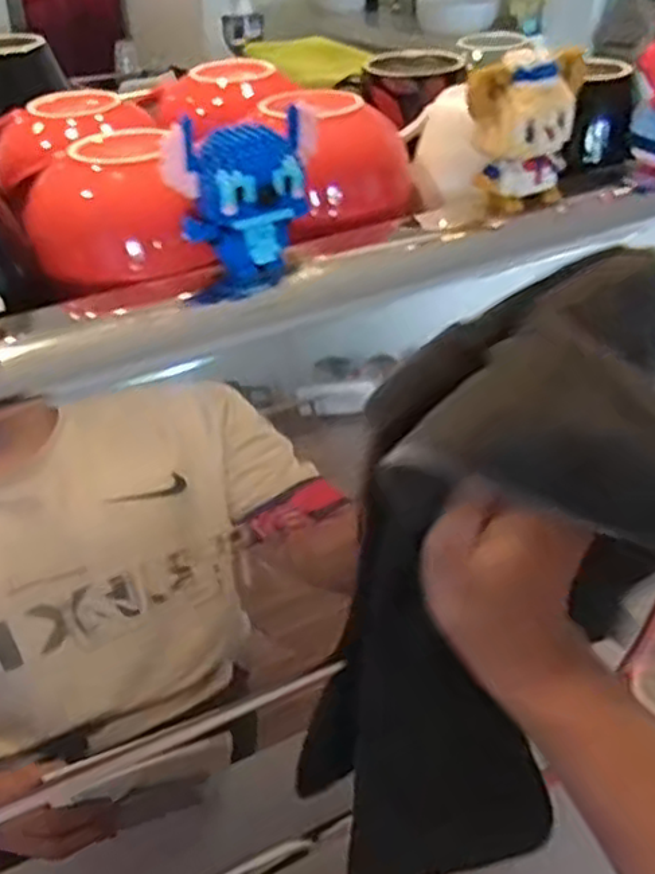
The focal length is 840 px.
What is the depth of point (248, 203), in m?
0.304
